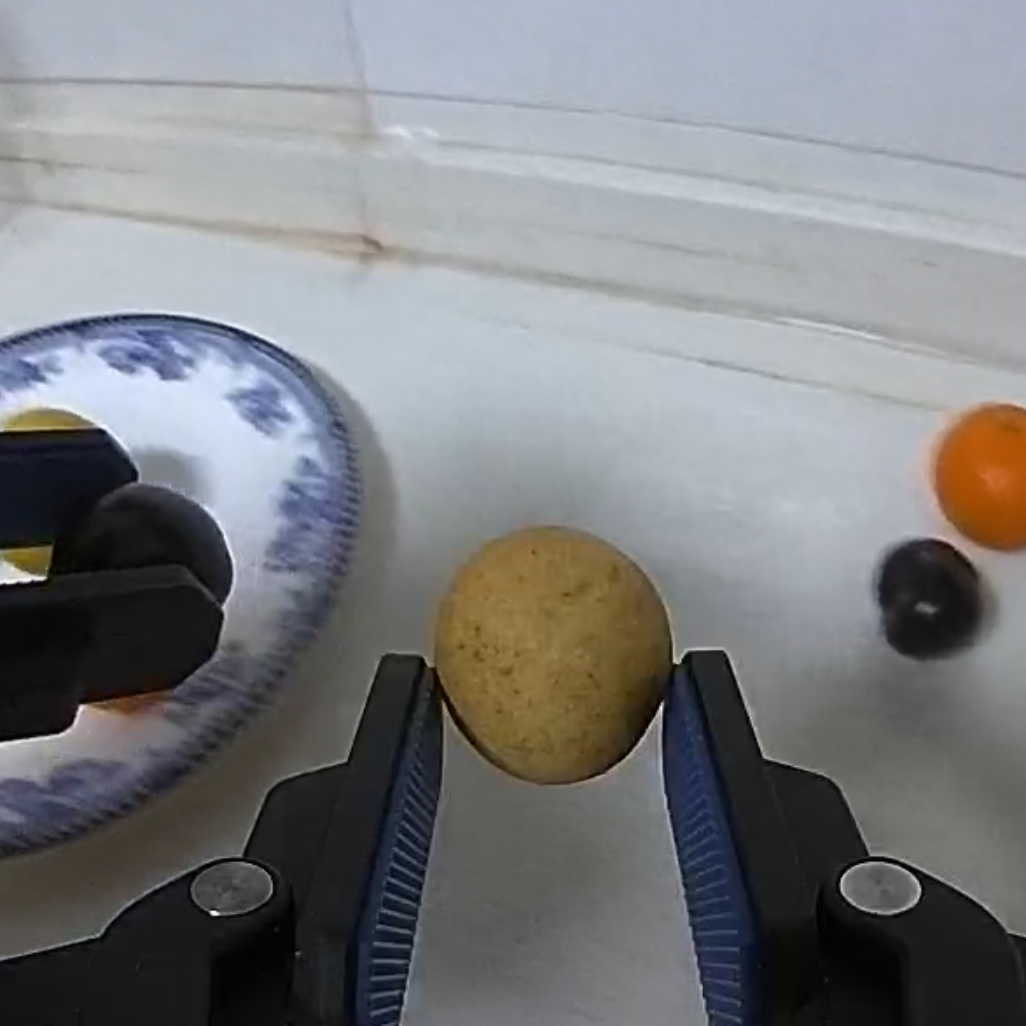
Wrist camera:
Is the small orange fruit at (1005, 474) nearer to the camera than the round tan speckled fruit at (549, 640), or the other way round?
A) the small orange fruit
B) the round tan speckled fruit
B
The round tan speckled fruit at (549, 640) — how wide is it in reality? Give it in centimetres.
2.6 centimetres.
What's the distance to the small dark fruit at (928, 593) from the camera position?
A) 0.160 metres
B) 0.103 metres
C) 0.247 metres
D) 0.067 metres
C
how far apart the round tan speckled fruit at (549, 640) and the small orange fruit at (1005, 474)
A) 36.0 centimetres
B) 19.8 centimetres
B
